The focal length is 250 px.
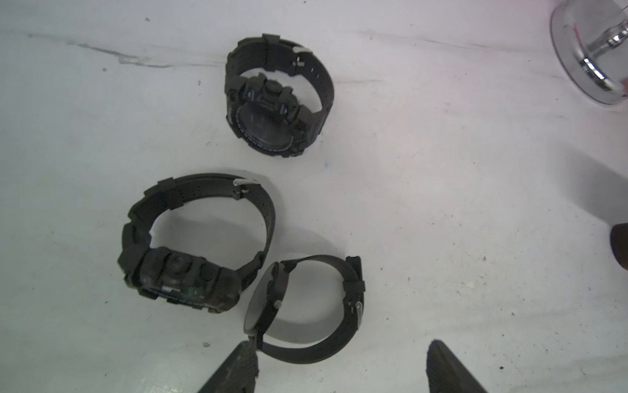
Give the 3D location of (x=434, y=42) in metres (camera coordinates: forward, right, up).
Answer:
(0.255, 0.124, 0.146)

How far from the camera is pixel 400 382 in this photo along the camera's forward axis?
0.564 feet

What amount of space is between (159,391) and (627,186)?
49.8 cm

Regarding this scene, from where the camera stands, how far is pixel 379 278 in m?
0.186

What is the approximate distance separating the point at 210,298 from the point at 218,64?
15.3 centimetres

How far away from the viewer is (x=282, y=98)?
151mm

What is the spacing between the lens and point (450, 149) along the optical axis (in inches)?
8.99

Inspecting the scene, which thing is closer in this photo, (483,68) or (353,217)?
(353,217)

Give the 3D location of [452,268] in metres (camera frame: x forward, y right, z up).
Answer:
(0.202, 0.116, -0.056)

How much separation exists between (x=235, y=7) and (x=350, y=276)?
0.211 m

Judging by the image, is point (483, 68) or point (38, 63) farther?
point (483, 68)

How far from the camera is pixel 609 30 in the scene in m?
0.291

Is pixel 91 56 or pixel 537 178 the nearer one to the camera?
pixel 91 56

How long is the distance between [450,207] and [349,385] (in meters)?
0.154

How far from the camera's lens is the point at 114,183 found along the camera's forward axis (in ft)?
0.537

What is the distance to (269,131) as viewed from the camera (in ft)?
0.555

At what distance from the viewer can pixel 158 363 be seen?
0.148 m
